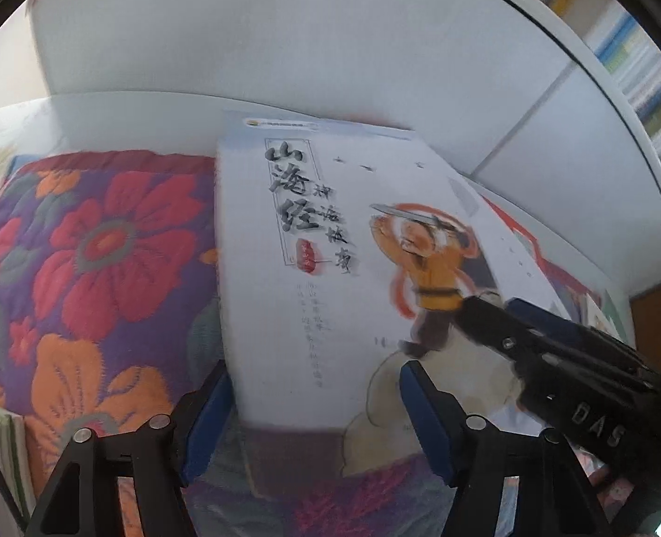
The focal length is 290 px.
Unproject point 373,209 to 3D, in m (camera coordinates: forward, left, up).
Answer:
(0.169, -0.025, 0.035)

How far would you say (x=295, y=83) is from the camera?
0.648 feet

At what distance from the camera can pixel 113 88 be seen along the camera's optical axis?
0.588ft

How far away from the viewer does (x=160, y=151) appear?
168 millimetres

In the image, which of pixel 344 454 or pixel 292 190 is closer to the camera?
pixel 344 454

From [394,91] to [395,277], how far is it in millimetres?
156

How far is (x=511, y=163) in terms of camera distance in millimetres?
230

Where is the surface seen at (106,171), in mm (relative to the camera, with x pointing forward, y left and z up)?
(142, 148, 69)

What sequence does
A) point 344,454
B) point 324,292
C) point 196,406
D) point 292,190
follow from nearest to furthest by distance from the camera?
point 196,406, point 344,454, point 324,292, point 292,190

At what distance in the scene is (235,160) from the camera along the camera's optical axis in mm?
162

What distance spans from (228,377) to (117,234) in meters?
0.101

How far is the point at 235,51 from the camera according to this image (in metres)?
0.170

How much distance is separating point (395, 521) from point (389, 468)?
32 mm

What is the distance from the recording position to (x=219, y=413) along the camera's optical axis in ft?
0.277

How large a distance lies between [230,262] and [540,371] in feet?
0.483

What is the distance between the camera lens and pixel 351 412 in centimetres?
11.2

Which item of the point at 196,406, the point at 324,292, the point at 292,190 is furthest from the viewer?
the point at 292,190

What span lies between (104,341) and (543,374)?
19.4 cm

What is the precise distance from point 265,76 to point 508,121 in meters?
0.209

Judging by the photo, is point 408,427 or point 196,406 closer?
point 196,406

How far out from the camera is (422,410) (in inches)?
3.37

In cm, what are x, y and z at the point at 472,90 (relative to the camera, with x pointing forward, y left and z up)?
(18.0, -11.6, 14.6)

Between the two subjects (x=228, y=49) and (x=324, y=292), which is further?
(x=228, y=49)
